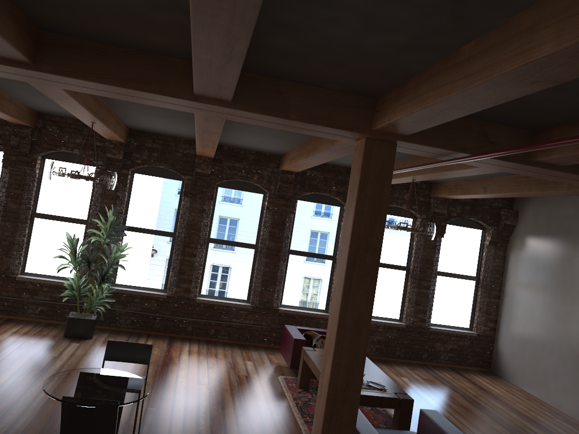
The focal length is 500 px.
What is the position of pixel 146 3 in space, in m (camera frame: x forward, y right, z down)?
(2.88, -0.82, -1.10)

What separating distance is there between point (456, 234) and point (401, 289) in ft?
5.06

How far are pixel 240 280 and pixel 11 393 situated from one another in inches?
167

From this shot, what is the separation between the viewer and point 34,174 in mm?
8313

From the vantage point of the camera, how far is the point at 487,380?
8915 millimetres

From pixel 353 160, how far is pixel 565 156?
67.1 inches

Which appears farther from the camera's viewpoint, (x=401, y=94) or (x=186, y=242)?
(x=186, y=242)

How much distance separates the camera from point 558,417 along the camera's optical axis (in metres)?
7.45

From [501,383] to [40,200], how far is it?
8.57 meters

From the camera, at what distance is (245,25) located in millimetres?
2258

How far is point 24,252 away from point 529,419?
8248 mm

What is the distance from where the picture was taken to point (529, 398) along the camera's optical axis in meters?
8.22

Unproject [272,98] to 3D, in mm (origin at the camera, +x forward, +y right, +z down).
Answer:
(4016, -134, -764)

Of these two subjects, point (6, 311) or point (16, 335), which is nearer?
point (16, 335)

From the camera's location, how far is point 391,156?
4.31 m

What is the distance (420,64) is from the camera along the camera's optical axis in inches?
125

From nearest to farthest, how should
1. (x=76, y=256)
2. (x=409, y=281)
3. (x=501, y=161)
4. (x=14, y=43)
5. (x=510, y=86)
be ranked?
(x=510, y=86), (x=14, y=43), (x=501, y=161), (x=76, y=256), (x=409, y=281)

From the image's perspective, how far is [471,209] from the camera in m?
9.61

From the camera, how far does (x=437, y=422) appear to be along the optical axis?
15.6ft

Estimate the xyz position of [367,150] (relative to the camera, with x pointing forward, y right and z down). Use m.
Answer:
(4.28, 0.67, -0.37)

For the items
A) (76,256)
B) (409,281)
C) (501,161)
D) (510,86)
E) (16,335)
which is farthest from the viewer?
(409,281)

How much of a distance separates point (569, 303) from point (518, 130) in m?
4.88

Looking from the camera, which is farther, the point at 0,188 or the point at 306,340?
the point at 0,188
